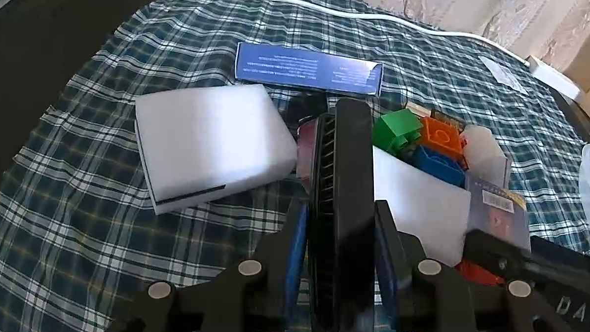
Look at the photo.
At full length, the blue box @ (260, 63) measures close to 10 cm.
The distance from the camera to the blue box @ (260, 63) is 19 cm.
